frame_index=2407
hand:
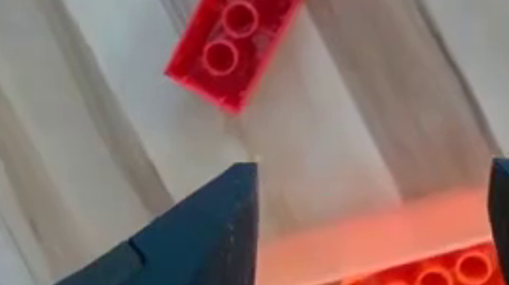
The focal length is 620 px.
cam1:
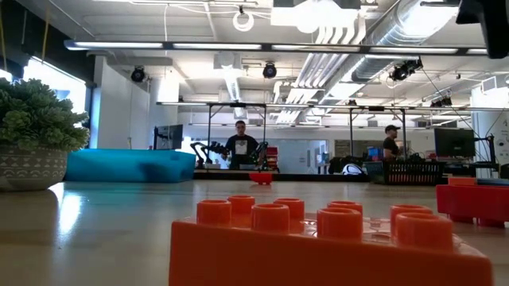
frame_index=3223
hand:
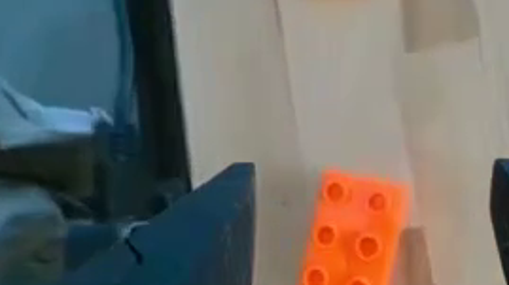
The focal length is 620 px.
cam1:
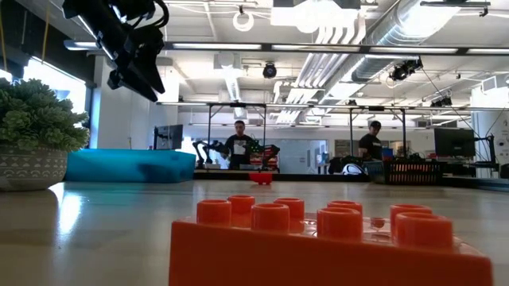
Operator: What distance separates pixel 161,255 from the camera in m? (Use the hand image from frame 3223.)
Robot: 0.07 m.
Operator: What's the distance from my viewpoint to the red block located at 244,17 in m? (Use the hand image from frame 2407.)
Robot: 0.22 m.
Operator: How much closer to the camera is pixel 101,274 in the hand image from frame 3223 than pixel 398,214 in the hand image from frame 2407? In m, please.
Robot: 0.18 m.
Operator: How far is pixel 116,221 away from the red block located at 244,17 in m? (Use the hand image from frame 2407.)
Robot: 0.11 m.
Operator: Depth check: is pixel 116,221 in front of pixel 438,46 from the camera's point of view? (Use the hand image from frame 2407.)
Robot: Nope.
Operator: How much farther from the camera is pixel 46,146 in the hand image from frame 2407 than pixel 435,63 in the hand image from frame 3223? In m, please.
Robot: 0.04 m.
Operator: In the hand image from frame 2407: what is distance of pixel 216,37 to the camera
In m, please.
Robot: 0.23 m.
